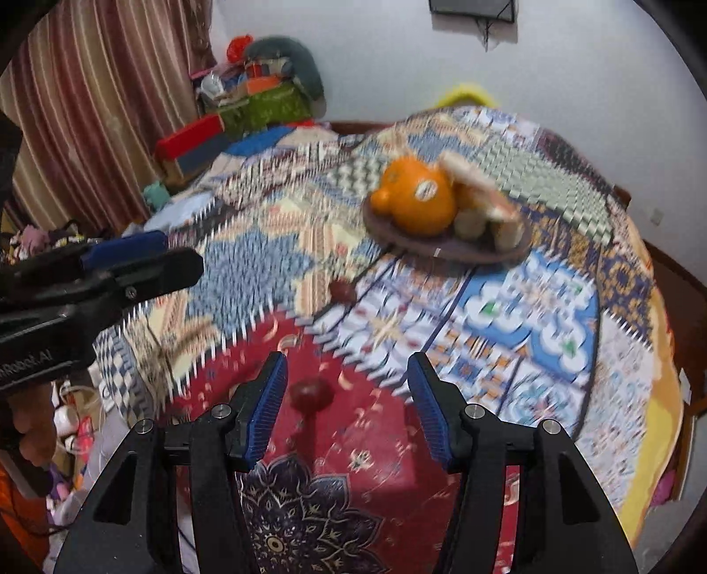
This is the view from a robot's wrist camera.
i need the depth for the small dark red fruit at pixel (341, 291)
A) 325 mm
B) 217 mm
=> B
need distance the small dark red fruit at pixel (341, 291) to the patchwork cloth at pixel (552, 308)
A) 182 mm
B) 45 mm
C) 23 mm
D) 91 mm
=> A
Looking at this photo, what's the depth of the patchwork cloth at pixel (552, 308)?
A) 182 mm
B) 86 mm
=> A
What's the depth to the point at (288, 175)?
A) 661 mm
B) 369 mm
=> B
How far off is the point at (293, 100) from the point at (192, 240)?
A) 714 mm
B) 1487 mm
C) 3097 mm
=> B
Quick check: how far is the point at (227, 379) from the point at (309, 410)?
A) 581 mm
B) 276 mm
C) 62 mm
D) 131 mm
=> C
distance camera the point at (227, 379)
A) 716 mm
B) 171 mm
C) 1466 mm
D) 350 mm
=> B
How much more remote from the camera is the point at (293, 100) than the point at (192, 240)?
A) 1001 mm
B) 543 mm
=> A
